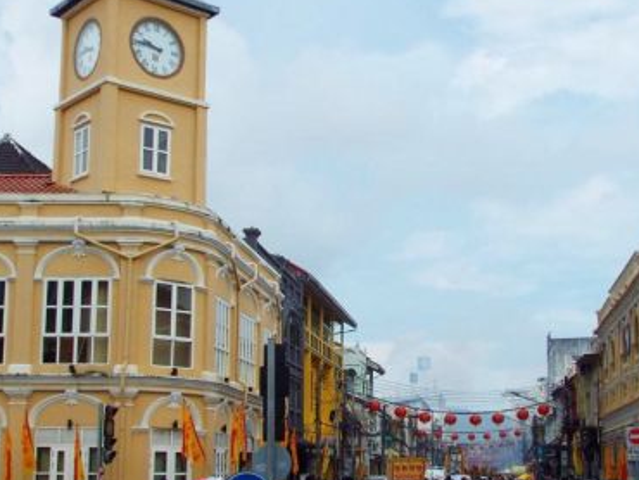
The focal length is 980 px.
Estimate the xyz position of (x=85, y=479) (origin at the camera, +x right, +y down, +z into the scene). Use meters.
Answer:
(-6.67, 6.84, 27.86)

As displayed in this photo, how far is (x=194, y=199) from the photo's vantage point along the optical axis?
32.8 metres

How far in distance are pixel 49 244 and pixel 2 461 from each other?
6460 mm

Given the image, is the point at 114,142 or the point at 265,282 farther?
the point at 265,282

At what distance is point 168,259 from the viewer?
2974 centimetres

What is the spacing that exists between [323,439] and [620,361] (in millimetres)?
21231

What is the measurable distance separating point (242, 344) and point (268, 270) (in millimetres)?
4703

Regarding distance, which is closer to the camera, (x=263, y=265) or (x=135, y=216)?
(x=135, y=216)

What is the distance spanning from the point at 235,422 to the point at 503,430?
1163 centimetres

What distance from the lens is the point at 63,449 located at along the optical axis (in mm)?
28257

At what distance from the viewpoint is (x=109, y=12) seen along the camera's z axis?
3203 centimetres

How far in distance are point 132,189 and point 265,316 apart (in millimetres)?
8607

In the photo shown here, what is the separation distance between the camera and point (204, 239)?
30539mm

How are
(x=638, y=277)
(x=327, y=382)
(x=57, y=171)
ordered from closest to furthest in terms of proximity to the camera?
1. (x=638, y=277)
2. (x=57, y=171)
3. (x=327, y=382)

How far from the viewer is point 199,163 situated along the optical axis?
33.2 m

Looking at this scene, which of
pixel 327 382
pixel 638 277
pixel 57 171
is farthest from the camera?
pixel 327 382

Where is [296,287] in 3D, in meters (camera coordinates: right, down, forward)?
(-1.03, 2.18, 44.35)

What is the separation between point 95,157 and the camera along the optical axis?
103ft

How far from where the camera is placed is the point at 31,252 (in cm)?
2949

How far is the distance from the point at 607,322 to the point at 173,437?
17.7 meters

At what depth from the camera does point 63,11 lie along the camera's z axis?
3434cm

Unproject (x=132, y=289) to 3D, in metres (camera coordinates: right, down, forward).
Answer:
(-5.48, 1.48, 29.11)

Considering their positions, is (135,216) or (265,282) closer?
(135,216)
